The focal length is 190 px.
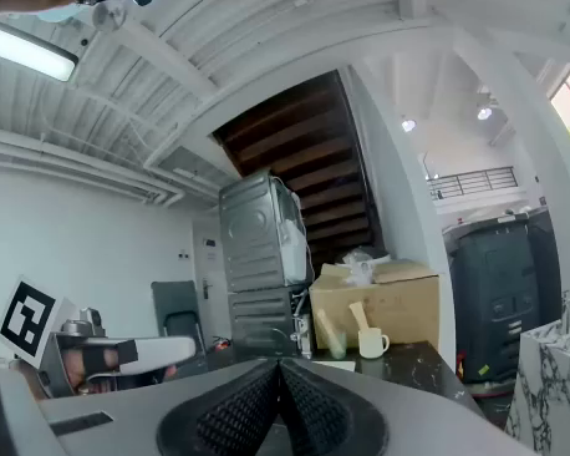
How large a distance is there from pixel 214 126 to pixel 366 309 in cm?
188.4

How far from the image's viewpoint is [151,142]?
1.69m

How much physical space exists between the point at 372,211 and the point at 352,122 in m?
1.09

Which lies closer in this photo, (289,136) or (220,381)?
(220,381)

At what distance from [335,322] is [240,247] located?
2.740 feet

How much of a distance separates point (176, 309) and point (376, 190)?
287.3cm

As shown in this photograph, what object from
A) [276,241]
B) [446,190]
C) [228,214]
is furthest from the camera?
[446,190]

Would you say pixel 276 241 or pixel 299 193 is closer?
pixel 276 241

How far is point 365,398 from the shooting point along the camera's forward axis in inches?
2.01

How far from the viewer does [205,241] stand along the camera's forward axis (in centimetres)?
301.0

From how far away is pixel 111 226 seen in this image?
1768 mm

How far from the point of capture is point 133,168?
6.646ft

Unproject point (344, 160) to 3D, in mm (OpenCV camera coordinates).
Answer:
(651, -770, 2053)

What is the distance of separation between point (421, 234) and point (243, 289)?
1.14m

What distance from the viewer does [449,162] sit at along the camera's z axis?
3.03 m

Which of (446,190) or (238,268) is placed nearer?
(238,268)

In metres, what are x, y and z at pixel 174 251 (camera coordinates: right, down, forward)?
(-1.561, 0.283, 2.438)

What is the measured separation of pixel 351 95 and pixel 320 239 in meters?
1.85

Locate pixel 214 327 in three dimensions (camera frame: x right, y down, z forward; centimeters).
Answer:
(-110.1, 149.3, 253.0)

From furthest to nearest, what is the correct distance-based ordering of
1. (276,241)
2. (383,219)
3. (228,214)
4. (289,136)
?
(383,219), (289,136), (228,214), (276,241)

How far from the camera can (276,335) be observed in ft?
3.49

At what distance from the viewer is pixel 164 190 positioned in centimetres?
224.5

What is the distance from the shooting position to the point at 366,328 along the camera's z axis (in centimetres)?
60.7
